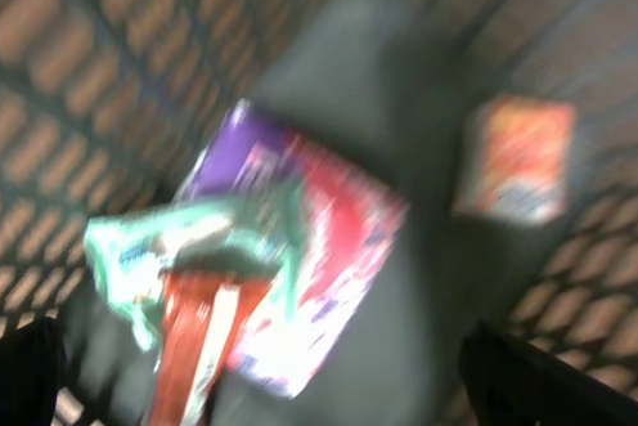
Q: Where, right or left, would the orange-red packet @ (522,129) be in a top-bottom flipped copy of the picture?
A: Right
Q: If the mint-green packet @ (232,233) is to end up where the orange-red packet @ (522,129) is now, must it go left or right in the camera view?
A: Right
